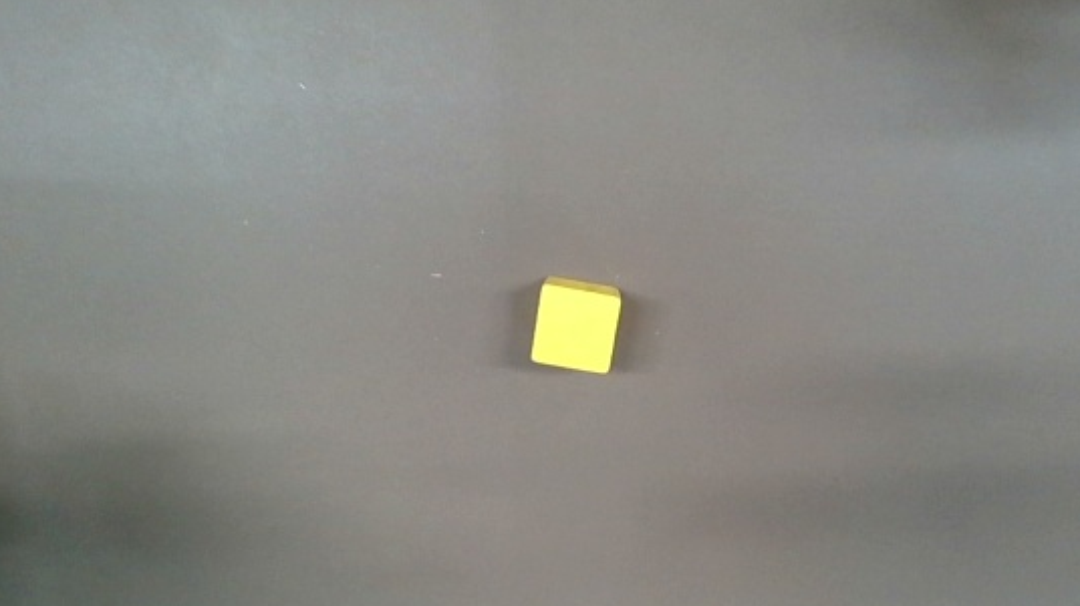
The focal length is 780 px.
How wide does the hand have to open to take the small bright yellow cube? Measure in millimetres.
Something like 49 millimeters.
